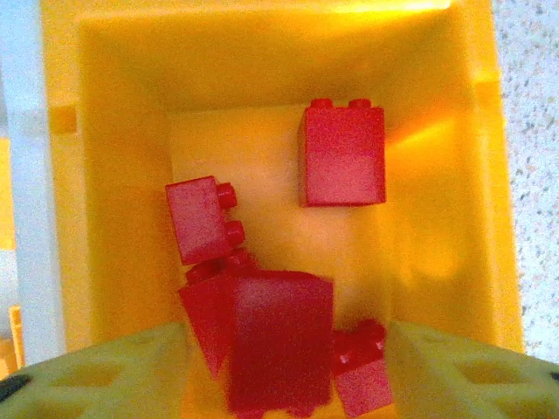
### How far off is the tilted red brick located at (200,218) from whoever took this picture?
About 13.0 cm

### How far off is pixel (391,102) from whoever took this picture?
About 13.5 cm

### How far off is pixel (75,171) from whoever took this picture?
About 8.6 cm

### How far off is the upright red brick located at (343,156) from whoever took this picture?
About 13.3 cm

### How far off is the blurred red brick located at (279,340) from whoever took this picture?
About 9.5 cm

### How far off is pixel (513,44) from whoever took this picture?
About 17.3 cm

